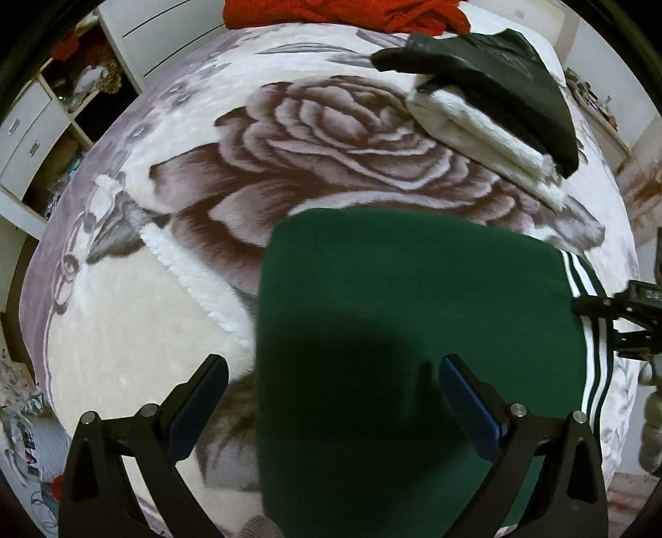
dark green garment visible = YES.
rose-patterned blanket position in the image = (331, 137)
folded white fleece position in the image = (480, 137)
